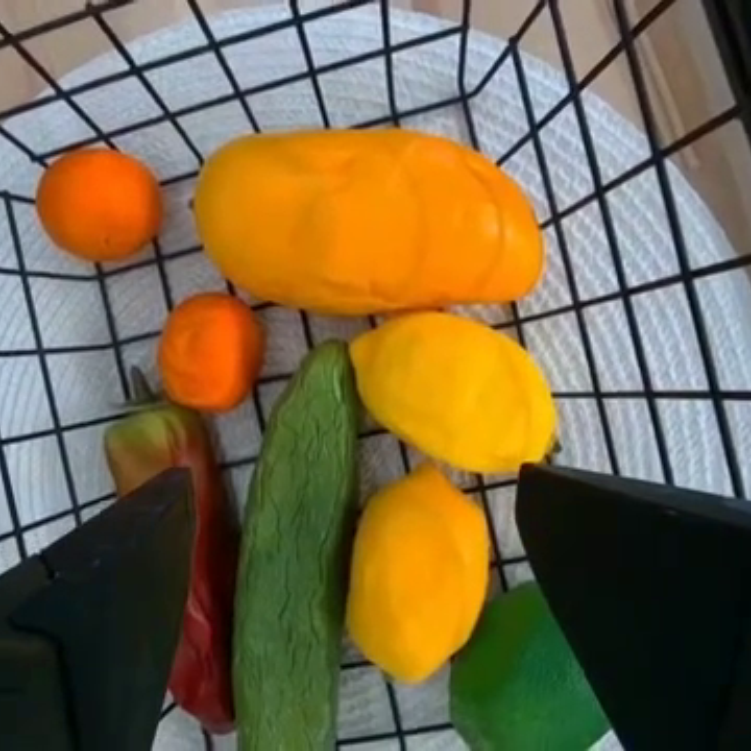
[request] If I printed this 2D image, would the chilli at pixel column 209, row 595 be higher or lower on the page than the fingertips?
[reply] lower
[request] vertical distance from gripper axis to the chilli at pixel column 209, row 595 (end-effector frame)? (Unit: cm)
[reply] 10.1 cm down
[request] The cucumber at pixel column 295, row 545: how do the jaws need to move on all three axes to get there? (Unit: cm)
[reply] 1.1 cm to the left; 7.6 cm down; 9.7 cm forward
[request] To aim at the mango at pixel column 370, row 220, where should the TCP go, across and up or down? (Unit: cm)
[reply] 1.1 cm to the right; 2.9 cm up
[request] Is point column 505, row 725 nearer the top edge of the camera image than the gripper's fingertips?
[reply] no
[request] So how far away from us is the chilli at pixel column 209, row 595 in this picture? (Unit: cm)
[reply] ~24.0 cm
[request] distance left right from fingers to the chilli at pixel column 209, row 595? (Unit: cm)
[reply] 4.2 cm to the left
